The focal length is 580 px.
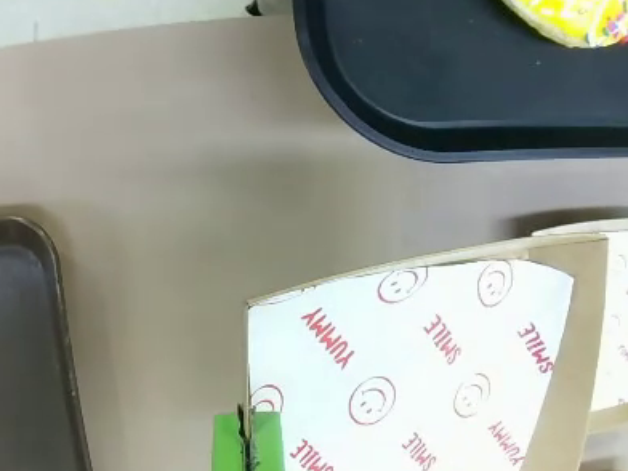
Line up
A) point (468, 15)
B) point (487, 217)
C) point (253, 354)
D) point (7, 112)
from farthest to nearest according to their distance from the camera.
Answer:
point (487, 217), point (7, 112), point (468, 15), point (253, 354)

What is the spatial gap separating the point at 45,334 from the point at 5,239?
65 mm

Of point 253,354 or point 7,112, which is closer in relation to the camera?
point 253,354

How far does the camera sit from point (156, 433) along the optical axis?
1.152 feet

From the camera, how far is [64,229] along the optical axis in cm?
32.9

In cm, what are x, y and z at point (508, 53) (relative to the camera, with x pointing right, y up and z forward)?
(8.2, 7.5, 22.4)

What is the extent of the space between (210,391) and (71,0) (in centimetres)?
98.5

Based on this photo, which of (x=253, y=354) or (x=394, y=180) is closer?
(x=253, y=354)

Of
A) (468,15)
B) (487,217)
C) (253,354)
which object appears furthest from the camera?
(487,217)

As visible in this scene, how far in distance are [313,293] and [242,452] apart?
0.157 ft

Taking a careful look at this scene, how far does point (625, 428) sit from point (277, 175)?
336 millimetres

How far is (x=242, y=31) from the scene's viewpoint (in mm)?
330

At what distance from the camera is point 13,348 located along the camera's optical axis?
32.9cm

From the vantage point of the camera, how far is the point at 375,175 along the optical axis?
35.1cm

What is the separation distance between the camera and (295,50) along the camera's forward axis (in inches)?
13.23

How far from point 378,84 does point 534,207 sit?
194 mm

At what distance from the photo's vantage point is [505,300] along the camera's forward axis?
0.17 m

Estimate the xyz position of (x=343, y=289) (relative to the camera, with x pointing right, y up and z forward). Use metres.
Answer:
(0.008, -0.014, 0.156)

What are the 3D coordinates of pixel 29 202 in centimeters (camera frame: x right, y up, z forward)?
(-17.2, 2.2, 32.4)

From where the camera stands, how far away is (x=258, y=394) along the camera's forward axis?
6.02 inches

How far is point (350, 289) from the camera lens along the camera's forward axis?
156mm

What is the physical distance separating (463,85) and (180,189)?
0.18 meters

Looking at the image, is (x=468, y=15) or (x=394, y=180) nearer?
(x=468, y=15)
